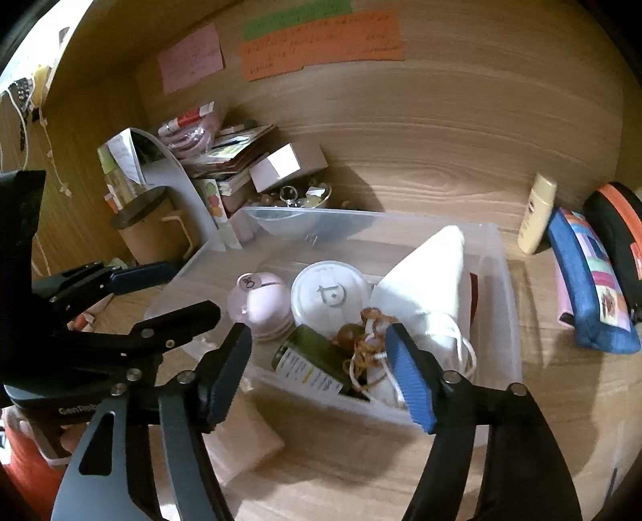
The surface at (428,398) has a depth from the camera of 6 centimeters.
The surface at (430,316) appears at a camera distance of 11 centimeters.
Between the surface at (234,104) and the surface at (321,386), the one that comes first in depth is the surface at (321,386).
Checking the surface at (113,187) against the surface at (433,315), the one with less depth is the surface at (433,315).
